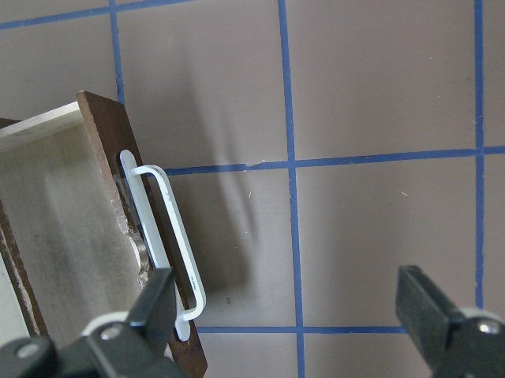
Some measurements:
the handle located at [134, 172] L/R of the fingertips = Left
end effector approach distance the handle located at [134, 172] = 8 in
